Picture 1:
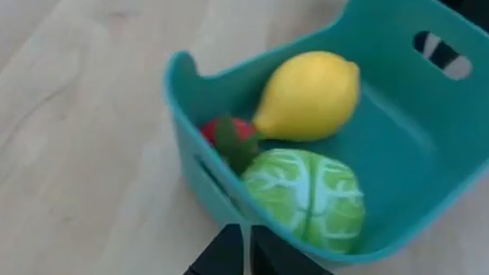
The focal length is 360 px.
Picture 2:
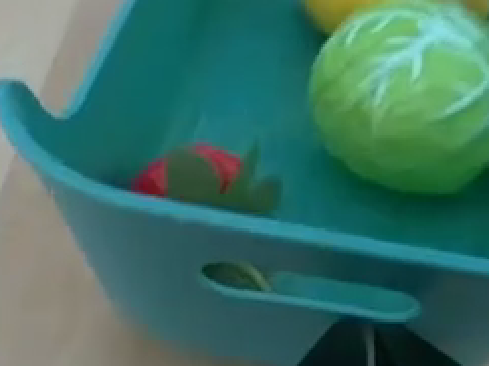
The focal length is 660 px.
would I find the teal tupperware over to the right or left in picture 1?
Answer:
right
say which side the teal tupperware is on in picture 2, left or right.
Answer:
right
